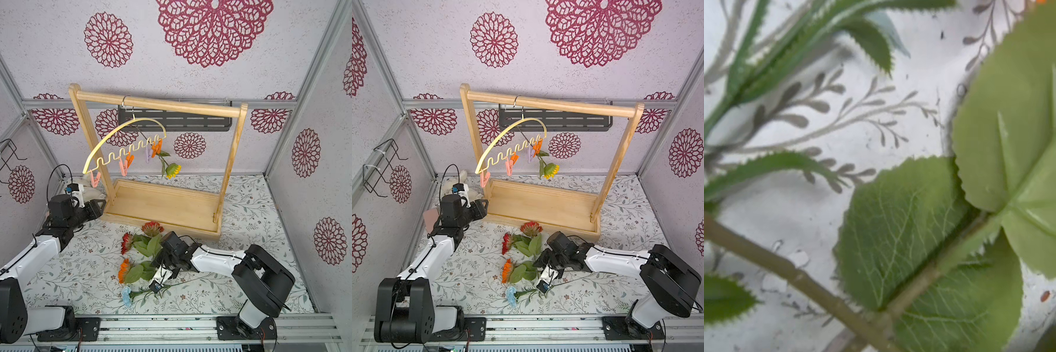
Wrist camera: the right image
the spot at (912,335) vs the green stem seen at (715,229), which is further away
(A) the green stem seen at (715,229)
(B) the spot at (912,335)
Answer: (B)
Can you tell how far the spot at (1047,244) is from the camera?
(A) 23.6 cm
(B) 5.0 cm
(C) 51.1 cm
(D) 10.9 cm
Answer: (D)
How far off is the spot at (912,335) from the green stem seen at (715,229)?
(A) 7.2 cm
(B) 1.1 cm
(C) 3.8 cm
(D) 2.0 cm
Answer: (A)
